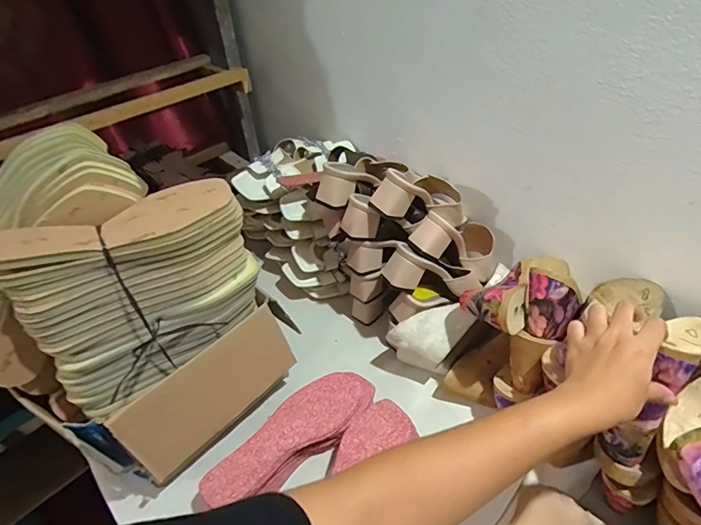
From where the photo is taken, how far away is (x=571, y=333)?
1.356 feet

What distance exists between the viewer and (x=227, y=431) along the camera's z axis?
659mm

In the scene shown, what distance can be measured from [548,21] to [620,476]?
0.56 metres

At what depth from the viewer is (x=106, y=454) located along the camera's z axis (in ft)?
1.75

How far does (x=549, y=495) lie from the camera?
0.55m

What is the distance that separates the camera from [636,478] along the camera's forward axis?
1.543 ft

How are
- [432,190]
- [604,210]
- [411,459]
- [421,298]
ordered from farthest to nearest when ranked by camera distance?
[432,190], [421,298], [604,210], [411,459]

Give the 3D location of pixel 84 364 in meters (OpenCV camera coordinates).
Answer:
(-0.291, 0.113, 0.496)

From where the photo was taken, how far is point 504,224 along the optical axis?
74.8cm

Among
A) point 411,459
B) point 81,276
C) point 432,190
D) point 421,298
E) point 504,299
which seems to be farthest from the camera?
point 432,190

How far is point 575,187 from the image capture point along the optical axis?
0.61m

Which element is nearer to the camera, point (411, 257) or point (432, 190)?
point (411, 257)

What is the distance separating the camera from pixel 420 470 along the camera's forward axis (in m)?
0.31

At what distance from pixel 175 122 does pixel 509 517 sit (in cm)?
107.5

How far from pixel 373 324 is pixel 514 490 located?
0.36m

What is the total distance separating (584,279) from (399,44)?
52.3 cm

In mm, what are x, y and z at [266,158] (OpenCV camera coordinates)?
(-159, -199, 837)

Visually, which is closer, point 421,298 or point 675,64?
point 675,64

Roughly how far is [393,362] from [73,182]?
1.722 ft

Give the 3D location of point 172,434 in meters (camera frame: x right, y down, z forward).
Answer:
(-0.222, 0.217, 0.559)

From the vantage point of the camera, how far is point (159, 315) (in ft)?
1.69

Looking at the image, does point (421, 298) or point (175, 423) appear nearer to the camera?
point (175, 423)

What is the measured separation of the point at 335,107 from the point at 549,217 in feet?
1.65
